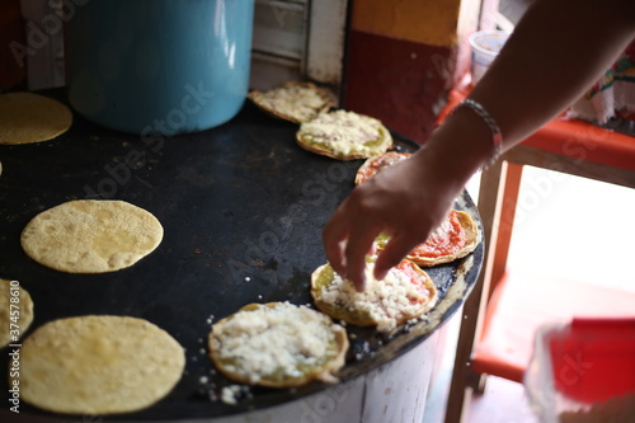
The range from the camera to the crumbled white cheese at (274, 341) is 99.6 cm.
The beaded bracelet at (490, 125) sits 94.4 cm from the camera.
Physically, the beaded bracelet at (490, 125) is about 5.5 cm in length.
Physically, the crumbled white cheese at (274, 341) is about 11.0 cm in length.
